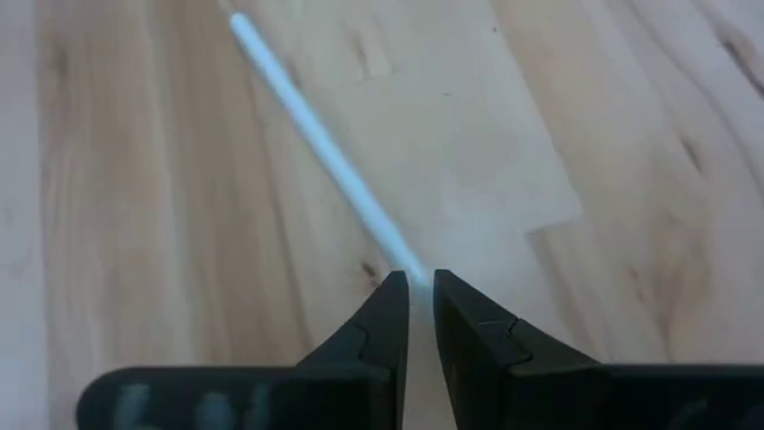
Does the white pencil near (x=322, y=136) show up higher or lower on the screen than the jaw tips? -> Higher.
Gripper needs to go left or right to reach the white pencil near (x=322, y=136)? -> Left.
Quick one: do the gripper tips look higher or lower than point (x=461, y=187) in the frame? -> Lower.
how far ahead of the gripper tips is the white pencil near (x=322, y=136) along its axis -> 3.8 cm.
